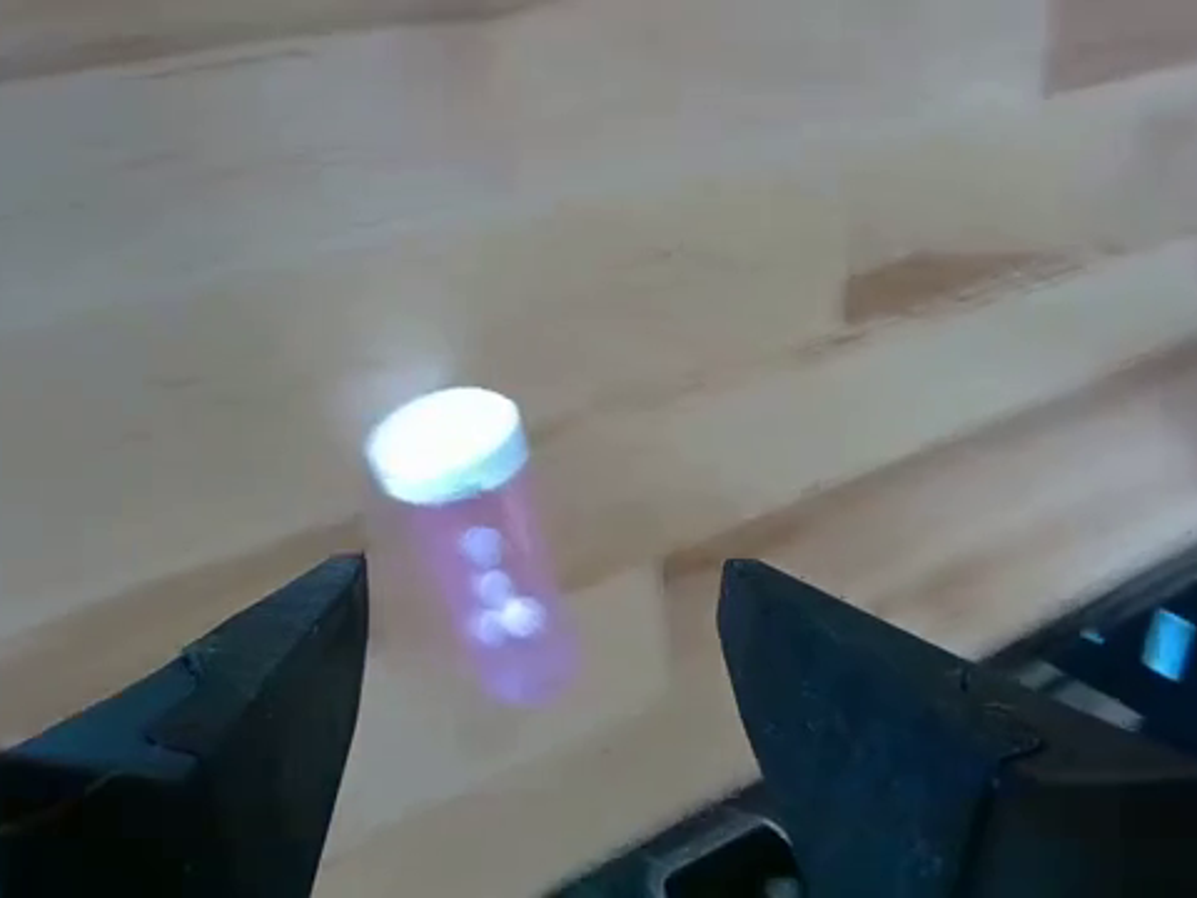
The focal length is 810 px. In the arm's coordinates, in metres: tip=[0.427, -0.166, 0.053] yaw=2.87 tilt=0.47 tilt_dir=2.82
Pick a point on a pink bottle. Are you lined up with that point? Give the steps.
Pink bottle: pixel (445, 447)
Going straight down, the gripper lands at: (402, 457)
Gap right in the image ≈ 0.008 m
Gap up in the image ≈ 0.001 m
Image right, in the arm's axes = (cos(yaw), sin(yaw)) = (cos(2.87), sin(2.87)) = (-0.963, 0.268)
Image up, in the arm's axes = (-sin(yaw), cos(yaw)) = (-0.268, -0.963)
Move = gap right × image right + gap up × image up = 0.008 × (-0.963, 0.268) + 0.001 × (-0.268, -0.963) = (-0.008, 0.001) m
Target = tip + move = (0.427, -0.166) + (-0.008, 0.001) = (0.419, -0.165) m
Length of the move = √((-0.008)² + 0.001²) = 0.008 m
Lined up (within 0.02 m)? 0.008 < 0.02, so yes
